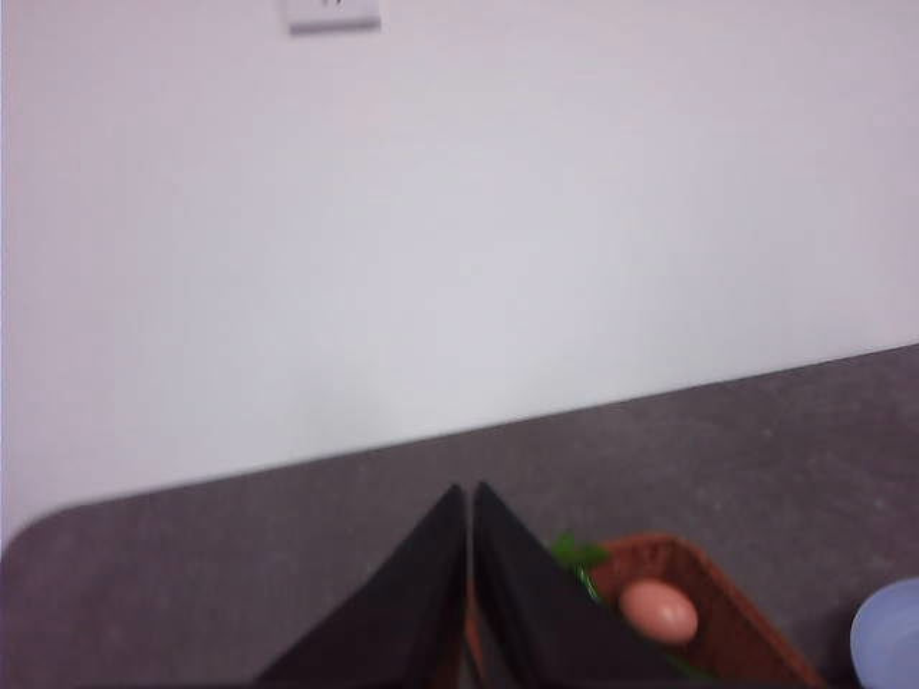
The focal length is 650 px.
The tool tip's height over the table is 35 cm.
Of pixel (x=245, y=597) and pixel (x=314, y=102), pixel (x=245, y=597) is lower.
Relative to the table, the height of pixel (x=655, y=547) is 6 cm.
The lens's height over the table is 43 cm.
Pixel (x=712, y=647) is 3 cm above the table.
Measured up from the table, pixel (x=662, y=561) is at 5 cm.
